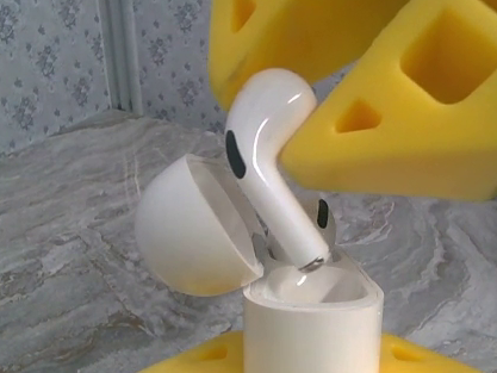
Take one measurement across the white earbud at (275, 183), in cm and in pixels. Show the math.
Real size ≈ 2.7 cm
Endpoints: (266, 70), (281, 247)
Size in the image = √((281 - 266)² + (247 - 70)²) = 178 px
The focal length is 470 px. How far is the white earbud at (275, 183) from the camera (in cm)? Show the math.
Depth = focal length · real size / size in the image = 470 · 2.7 / 178 = 7.1 cm
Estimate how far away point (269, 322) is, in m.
0.064
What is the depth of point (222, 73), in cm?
7.5
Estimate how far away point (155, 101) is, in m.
0.871
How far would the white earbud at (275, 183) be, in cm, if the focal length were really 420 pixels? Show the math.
Depth = focal length · real size / size in the image = 420 · 2.7 / 178 = 6.4 cm
